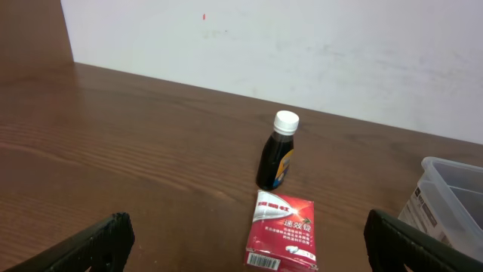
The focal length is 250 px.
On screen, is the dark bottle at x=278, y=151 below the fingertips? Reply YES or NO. NO
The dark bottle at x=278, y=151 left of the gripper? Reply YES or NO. NO
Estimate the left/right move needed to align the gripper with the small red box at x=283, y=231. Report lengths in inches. right: 1.6 inches
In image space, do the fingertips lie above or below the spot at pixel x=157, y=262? above
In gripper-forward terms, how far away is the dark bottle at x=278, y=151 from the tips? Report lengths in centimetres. about 20.9 centimetres
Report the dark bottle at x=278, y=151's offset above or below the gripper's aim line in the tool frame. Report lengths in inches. down: 3.4 inches
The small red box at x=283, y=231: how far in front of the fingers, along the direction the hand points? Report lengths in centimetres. about 11.3 centimetres
